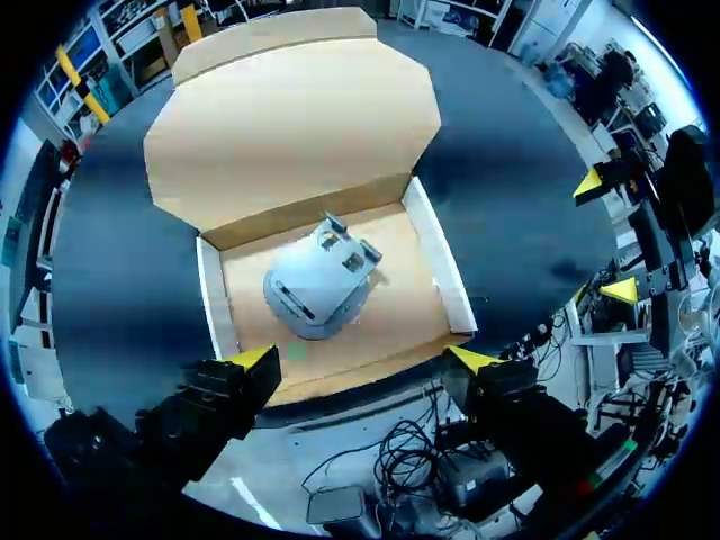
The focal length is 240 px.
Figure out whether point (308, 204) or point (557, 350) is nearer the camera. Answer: Point (308, 204).
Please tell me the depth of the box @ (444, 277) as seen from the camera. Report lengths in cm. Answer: 18.6 cm.
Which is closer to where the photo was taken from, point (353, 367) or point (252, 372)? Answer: Point (252, 372).
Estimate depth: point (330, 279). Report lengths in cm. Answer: 18.4 cm.
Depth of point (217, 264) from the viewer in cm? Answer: 18.9 cm.
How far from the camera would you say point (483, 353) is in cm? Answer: 19.8 cm.
